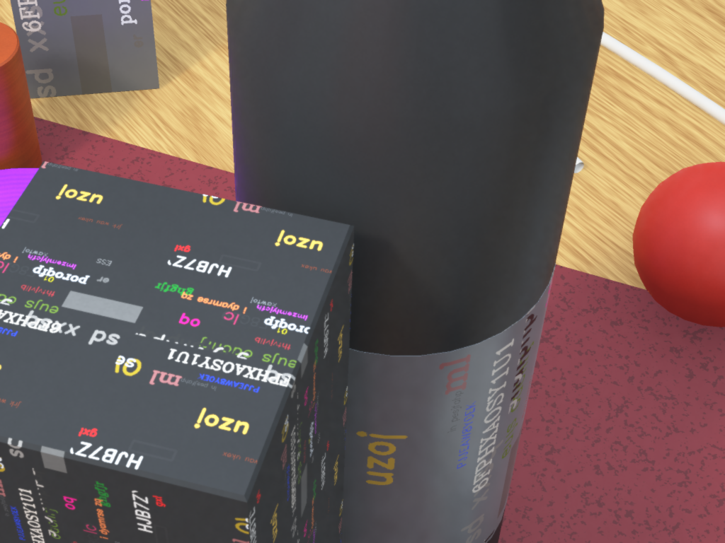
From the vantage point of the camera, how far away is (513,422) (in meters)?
0.377

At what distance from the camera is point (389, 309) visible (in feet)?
1.028

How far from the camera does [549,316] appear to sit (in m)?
0.546

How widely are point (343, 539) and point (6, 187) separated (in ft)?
0.855

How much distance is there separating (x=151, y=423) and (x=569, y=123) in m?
0.119

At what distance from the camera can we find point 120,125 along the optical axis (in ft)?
2.054

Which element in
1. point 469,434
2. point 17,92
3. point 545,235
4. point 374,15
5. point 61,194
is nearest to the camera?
point 374,15

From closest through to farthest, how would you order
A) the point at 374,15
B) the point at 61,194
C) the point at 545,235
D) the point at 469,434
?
the point at 374,15, the point at 61,194, the point at 545,235, the point at 469,434

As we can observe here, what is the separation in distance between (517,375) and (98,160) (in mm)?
309

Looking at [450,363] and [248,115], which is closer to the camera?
[248,115]

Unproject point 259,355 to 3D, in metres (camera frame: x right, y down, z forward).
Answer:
(-0.020, 0.017, 0.256)

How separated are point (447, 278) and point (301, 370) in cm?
6.1

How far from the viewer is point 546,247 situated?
1.063 feet

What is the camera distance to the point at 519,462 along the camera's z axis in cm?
49.3

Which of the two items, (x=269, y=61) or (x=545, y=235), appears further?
(x=545, y=235)

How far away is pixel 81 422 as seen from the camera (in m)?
0.243

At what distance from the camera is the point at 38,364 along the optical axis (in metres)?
0.253

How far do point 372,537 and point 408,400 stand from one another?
0.067 meters

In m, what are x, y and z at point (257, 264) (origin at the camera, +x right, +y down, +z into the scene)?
(-0.022, -0.002, 0.274)

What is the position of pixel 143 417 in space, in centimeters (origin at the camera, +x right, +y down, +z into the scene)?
(-4.2, 2.8, 24.5)

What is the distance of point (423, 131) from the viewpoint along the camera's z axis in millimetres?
273

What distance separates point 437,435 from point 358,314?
5.4 cm

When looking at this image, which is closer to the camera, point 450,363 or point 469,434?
point 450,363
